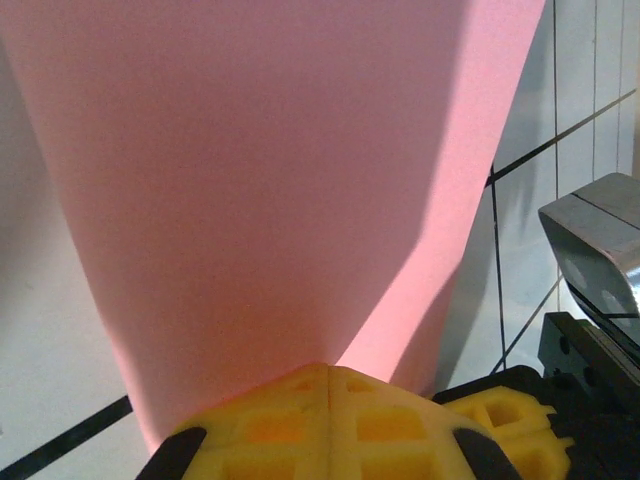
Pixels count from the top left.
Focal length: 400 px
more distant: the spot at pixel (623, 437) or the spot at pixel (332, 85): The spot at pixel (623, 437).
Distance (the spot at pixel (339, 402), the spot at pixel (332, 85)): 65 millimetres.
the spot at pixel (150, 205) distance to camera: 66 millimetres.
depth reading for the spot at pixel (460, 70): 118 millimetres.
